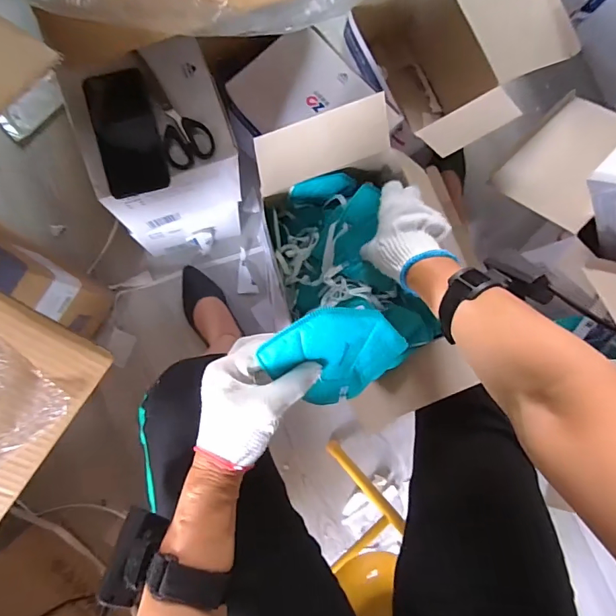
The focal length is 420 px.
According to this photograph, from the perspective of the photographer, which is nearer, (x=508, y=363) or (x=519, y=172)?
(x=508, y=363)

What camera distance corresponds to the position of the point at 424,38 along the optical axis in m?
0.955

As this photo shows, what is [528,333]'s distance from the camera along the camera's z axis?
32.9cm

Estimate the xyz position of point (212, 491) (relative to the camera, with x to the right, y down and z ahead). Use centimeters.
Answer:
(-7.6, 14.5, 32.5)

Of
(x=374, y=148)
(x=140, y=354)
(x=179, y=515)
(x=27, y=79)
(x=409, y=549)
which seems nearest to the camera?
(x=179, y=515)

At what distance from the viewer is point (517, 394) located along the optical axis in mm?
332

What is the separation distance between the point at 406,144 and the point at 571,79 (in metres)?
0.518

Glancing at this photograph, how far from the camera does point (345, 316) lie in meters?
0.364

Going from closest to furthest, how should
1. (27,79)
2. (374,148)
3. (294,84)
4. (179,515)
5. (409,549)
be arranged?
1. (179,515)
2. (27,79)
3. (409,549)
4. (374,148)
5. (294,84)

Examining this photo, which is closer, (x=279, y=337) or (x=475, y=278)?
(x=279, y=337)

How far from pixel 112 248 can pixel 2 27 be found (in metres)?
0.548

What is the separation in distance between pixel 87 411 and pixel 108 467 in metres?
0.128

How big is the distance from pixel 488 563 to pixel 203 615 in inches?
12.15

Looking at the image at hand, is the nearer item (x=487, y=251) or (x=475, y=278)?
(x=475, y=278)

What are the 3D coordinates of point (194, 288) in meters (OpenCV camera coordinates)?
(-0.237, -0.040, 0.866)

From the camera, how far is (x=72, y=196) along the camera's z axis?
2.794 feet

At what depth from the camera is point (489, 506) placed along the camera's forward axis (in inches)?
18.67

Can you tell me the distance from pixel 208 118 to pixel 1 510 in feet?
1.660

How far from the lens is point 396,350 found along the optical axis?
1.330 ft

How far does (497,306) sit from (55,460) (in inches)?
32.45

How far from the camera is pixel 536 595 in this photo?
42.9 centimetres

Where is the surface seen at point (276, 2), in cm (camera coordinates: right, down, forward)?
(-3.9, -35.1, 49.8)

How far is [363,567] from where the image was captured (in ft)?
1.722
